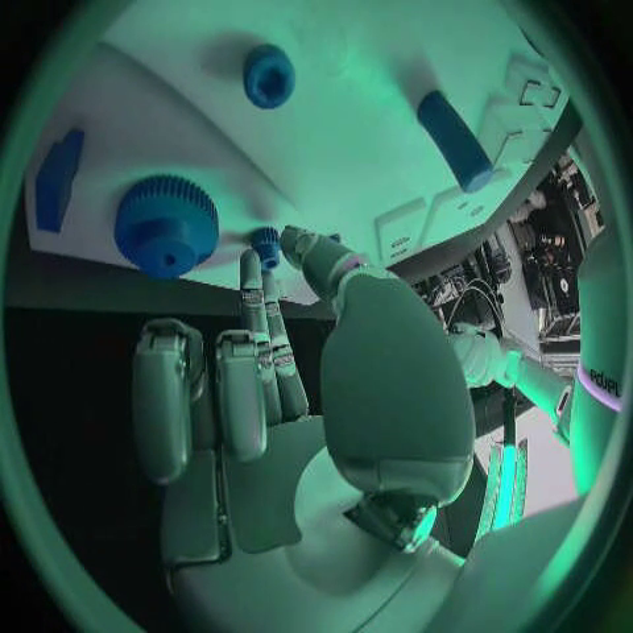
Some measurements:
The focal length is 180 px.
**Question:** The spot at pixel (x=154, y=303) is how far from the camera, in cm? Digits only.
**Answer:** 16.1

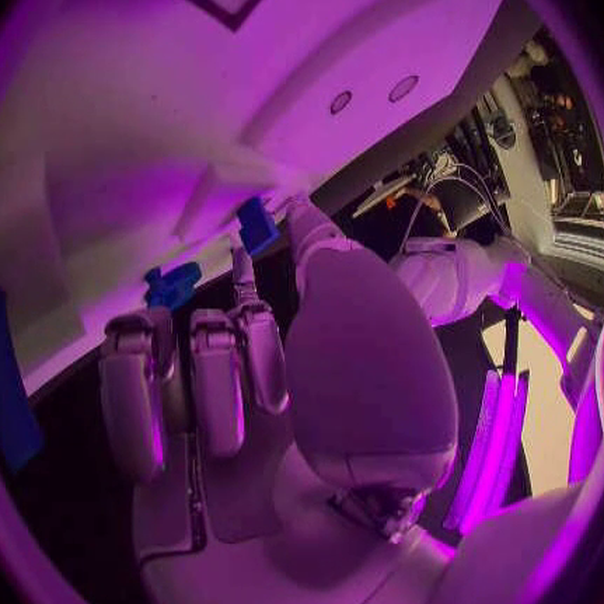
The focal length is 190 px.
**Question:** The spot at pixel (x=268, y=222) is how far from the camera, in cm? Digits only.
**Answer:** 11.4

